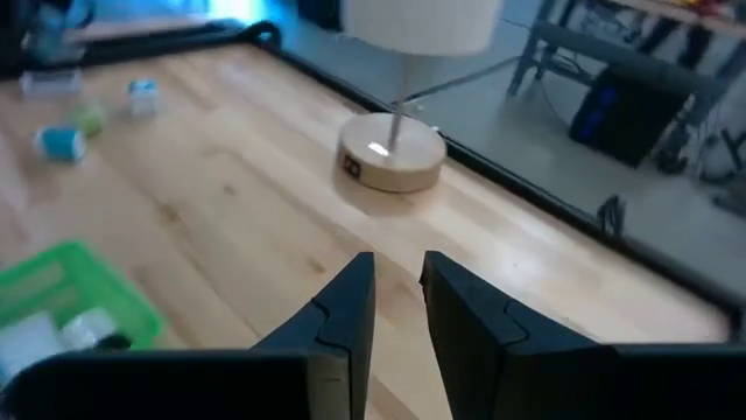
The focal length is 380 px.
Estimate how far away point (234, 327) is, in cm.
30.2
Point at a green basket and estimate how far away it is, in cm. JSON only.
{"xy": [63, 284], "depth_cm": 27.7}
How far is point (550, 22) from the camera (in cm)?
274.5
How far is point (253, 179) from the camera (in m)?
0.44
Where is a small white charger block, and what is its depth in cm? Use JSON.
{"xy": [143, 88], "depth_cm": 49.4}
